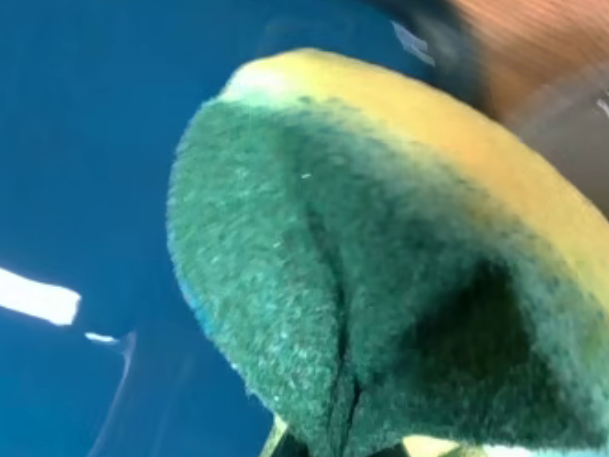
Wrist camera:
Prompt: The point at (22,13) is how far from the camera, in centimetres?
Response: 17.8

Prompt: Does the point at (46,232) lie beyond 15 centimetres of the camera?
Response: Yes

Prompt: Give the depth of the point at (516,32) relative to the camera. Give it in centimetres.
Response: 18.3

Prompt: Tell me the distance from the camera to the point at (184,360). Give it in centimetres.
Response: 22.1

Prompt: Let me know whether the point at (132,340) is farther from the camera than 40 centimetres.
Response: No

